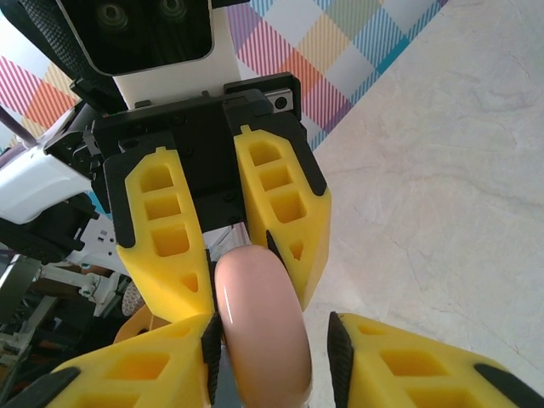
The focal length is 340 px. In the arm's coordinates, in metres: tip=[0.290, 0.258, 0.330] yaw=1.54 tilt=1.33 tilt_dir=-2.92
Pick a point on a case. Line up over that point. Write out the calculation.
Case: pixel (259, 327)
Spot straight below the gripper: (273, 331)
Error right in the picture: about 0.009 m (measured parallel to the ground, though from here the point appears left of the landing spot)
Error up in the picture: about -0.006 m
Picture right, in the arm's axes = (cos(yaw), sin(yaw)) = (cos(1.54), sin(1.54)) = (0.031, 1.000)
Picture up, in the arm's axes = (-sin(yaw), cos(yaw)) = (-1.000, 0.031)
Move = error right * picture right + error up * picture up = 0.009 * (0.031, 1.000) + (-0.006) * (-1.000, 0.031) = (0.006, 0.009) m
Target = tip + move = (0.290, 0.258) + (0.006, 0.009) = (0.296, 0.267) m
Length of the move = sqrt(0.006^2 + 0.009^2) = 0.011 m
Lined up already (within 0.02 m)? 0.011 < 0.02, so yes
